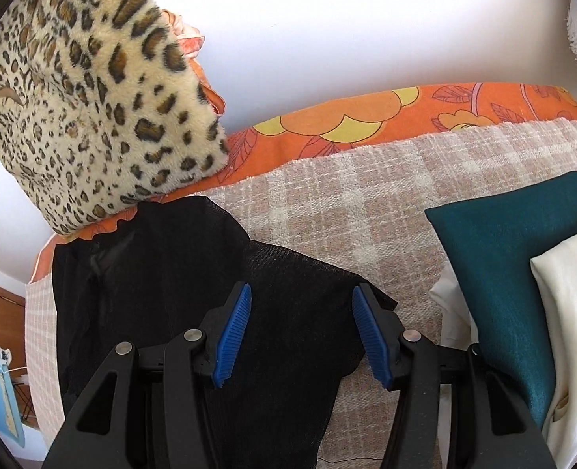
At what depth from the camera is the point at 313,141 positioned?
7.14 inches

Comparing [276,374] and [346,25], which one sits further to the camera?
[346,25]

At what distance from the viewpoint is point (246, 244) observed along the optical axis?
0.15 m

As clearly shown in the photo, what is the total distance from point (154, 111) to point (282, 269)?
0.15m

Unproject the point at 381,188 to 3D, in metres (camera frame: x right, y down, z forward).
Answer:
(0.058, -0.029, 0.142)

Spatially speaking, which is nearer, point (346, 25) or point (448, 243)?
point (448, 243)

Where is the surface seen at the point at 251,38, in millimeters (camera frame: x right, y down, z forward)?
(-39, -193, 181)

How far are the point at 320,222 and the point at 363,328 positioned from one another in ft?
0.24

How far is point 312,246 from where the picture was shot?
14.2 cm

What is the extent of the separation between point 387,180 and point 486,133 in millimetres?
103

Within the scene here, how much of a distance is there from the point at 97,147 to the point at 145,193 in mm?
73

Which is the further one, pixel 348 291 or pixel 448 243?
pixel 348 291

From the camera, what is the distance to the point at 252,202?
0.556 ft

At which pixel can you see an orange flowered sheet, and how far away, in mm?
[376, 123], 172 mm

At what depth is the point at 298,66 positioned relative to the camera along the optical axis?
0.21 m

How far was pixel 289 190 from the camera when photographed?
0.16m

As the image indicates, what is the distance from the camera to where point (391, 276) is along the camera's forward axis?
12.1cm

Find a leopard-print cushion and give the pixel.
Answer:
(92, 92)

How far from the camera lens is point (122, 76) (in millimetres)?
116
